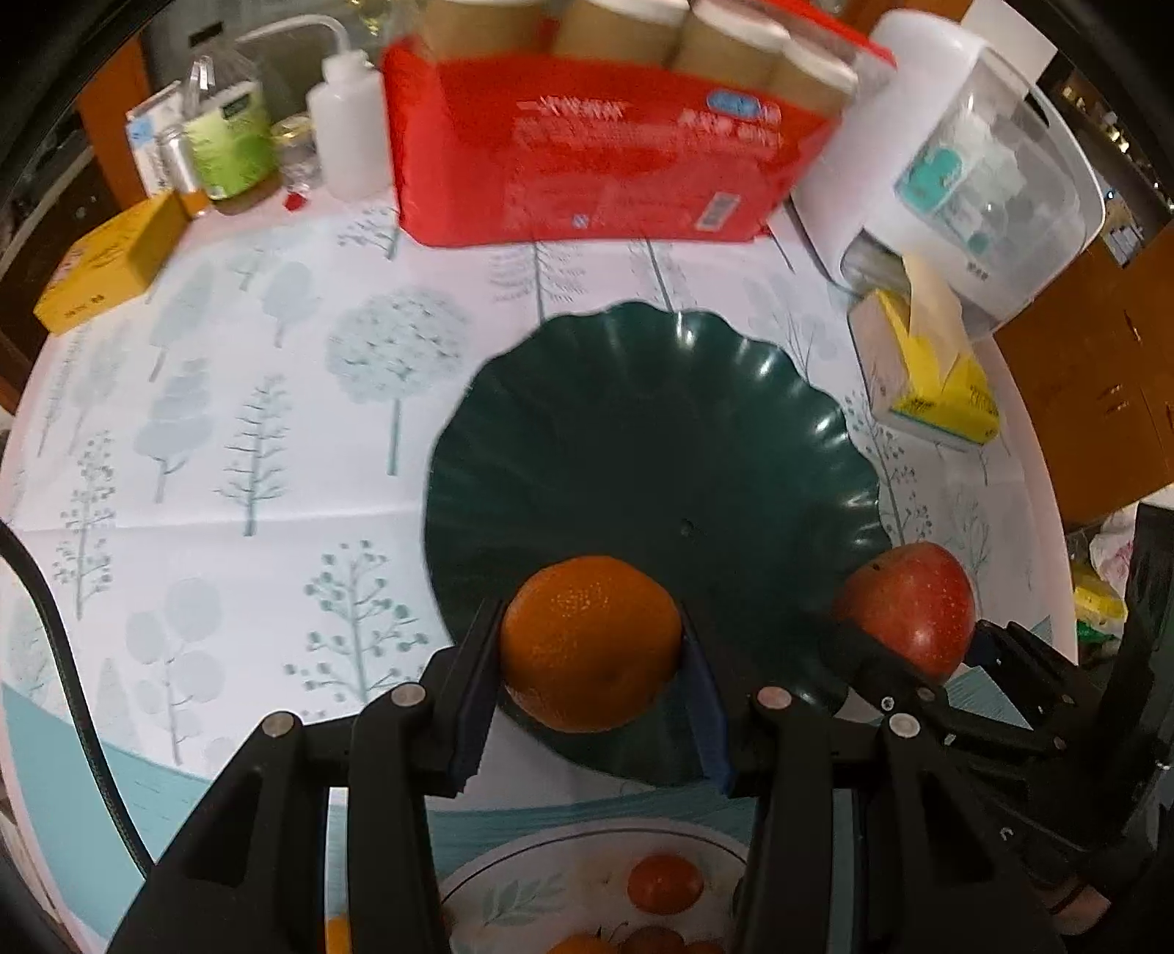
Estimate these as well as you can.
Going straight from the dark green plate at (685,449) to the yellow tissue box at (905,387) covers 17 cm.
